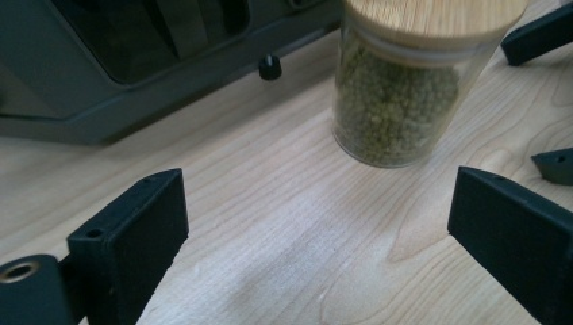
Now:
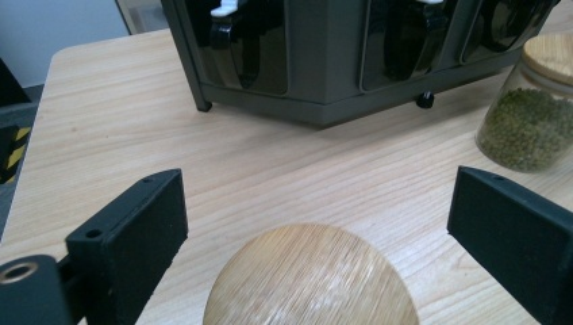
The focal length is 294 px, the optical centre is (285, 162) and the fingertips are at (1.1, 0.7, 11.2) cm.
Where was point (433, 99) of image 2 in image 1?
[279, 65]
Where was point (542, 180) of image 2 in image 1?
[413, 176]
